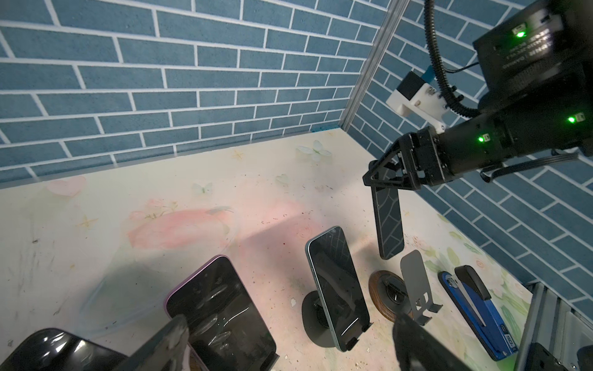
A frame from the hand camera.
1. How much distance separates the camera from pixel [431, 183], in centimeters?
24.8 centimeters, roughly.
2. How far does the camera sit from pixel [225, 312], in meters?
It's 0.226 meters away.
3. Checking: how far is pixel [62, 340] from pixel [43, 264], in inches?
Around 9.6 inches.
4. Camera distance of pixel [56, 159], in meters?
Depth: 0.400 meters.
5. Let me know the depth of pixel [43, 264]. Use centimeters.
Pixel [43, 264] sits about 30.0 centimeters away.
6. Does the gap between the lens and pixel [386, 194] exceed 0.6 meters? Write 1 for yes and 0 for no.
0
